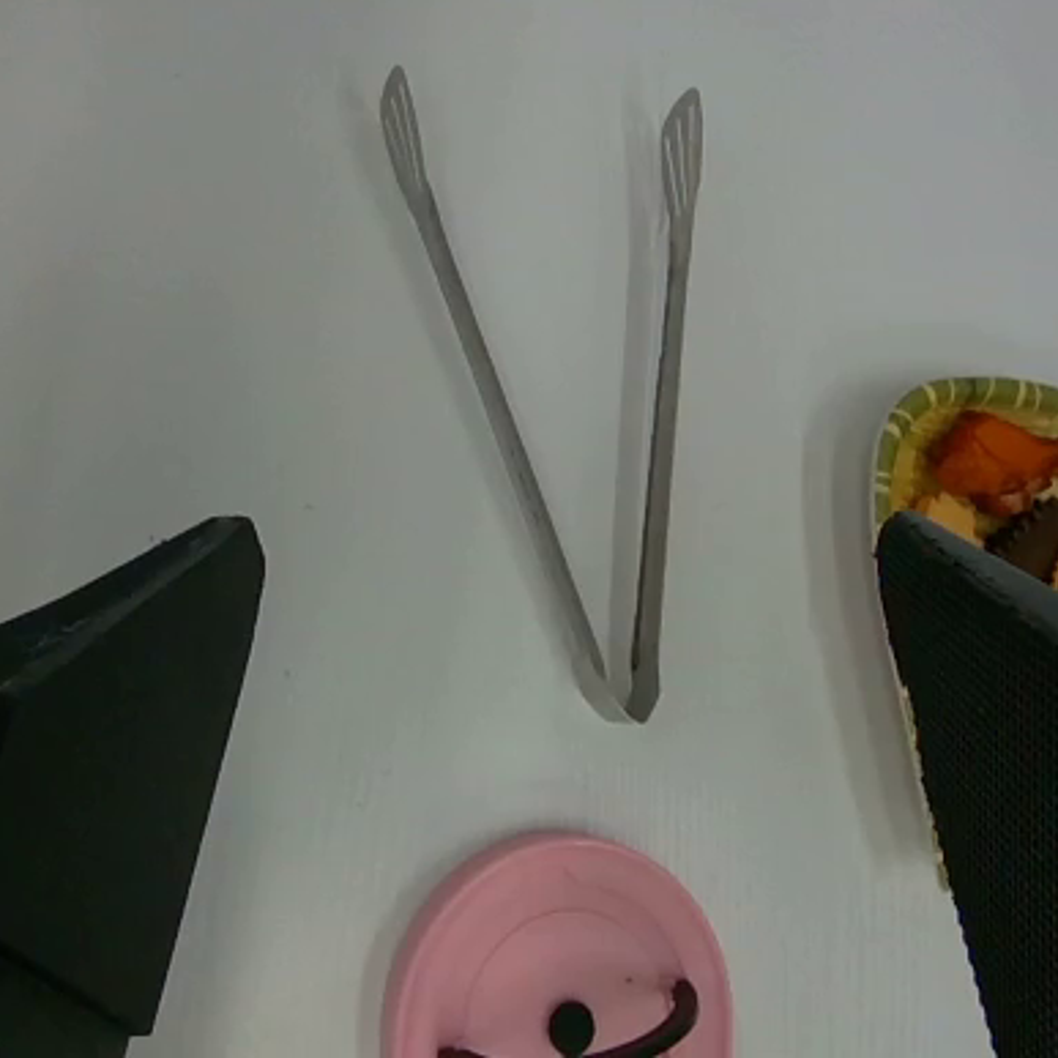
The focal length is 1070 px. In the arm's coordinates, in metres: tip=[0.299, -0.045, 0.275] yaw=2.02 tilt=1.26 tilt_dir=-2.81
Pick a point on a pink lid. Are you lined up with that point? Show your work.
Pink lid: at (559, 941)
Spot straight below the gripper: (316, 705)
Gap right in the image ≈ 0.086 m
Gap up in the image ≈ -0.077 m
Image right, in the arm's axes = (cos(yaw), sin(yaw)) = (cos(2.02), sin(2.02)) = (-0.434, 0.901)
Image up, in the arm's axes = (-sin(yaw), cos(yaw)) = (-0.901, -0.434)
Move = gap right * image right + gap up * image up = 0.086 * (-0.434, 0.901) + (-0.077) * (-0.901, -0.434) = (0.032, 0.111) m
Goal = tip + move = (0.299, -0.045) + (0.032, 0.111) = (0.331, 0.066) m
Distance to move = sqrt(0.032^2 + 0.111^2) = 0.116 m
Lined up (within 0.02 m)? 0.116 >= 0.02, so no
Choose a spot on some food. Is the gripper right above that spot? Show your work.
Food: at (991, 463)
Spot straight below the gripper: (316, 705)
Gap right in the image ≈ 0.270 m
Gap up in the image ≈ 0.105 m
Image right, in the arm's axes = (cos(yaw), sin(yaw)) = (cos(2.02), sin(2.02)) = (-0.434, 0.901)
Image up, in the arm's axes = (-sin(yaw), cos(yaw)) = (-0.901, -0.434)
Move = gap right * image right + gap up * image up = 0.270 * (-0.434, 0.901) + 0.105 * (-0.901, -0.434) = (-0.212, 0.198) m
Goal = tip + move = (0.299, -0.045) + (-0.212, 0.198) = (0.087, 0.153) m
Distance to move = sqrt((-0.212)^2 + 0.198^2) = 0.290 m
Lined up (within 0.02 m)? 0.290 >= 0.02, so no
